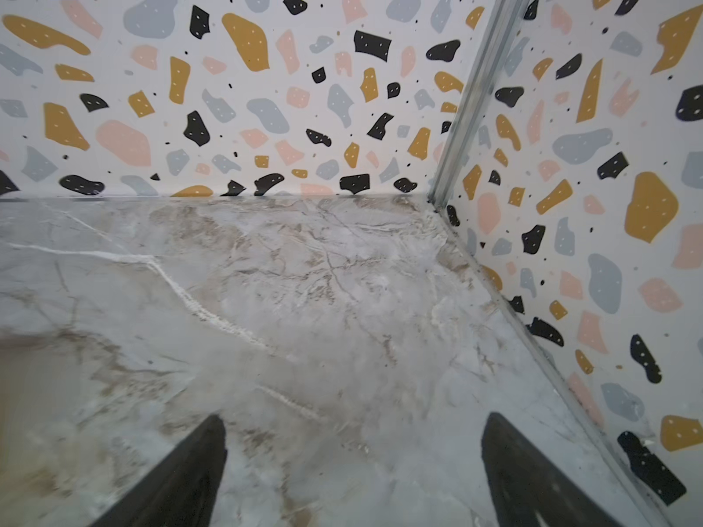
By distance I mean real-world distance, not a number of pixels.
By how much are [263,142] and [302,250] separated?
0.572 feet

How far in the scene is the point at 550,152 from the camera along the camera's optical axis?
37.5 centimetres

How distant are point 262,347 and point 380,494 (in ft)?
0.506

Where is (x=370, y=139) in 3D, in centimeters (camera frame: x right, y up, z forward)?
(3.1, 19.0, 48.2)

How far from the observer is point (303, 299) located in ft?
1.109

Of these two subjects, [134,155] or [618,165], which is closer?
[618,165]

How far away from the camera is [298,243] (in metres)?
0.400

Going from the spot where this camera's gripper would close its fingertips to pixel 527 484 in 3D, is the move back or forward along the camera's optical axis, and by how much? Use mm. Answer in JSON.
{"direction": "back", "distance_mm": 24}

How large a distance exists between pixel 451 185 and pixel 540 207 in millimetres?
186

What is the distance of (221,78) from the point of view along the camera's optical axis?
378 millimetres

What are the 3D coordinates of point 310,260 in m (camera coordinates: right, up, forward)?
(-0.052, 0.004, 0.382)

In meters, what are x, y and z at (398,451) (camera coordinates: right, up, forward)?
(0.039, -0.146, 0.247)

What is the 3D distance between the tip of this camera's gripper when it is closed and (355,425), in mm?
180

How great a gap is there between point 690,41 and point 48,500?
0.596 meters

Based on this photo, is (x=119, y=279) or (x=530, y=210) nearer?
(x=119, y=279)

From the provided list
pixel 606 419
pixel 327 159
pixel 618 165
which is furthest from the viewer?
pixel 327 159

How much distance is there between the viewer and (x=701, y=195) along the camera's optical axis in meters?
0.253

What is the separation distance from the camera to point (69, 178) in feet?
1.336

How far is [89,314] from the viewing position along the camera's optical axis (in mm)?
287

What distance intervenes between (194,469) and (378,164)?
49.5 centimetres

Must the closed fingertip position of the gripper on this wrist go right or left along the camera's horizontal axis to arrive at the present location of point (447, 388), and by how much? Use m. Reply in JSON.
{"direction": "right", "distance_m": 0.094}

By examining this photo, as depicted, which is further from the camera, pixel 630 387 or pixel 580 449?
pixel 630 387

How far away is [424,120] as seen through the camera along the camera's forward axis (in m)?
0.483

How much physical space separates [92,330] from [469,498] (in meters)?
0.354

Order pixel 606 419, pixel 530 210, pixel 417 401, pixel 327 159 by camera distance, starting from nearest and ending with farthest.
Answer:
pixel 417 401 < pixel 606 419 < pixel 530 210 < pixel 327 159

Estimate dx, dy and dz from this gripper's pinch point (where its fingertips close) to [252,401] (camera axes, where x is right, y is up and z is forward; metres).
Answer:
(-0.085, -0.061, 0.161)

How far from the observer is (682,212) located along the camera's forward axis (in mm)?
265
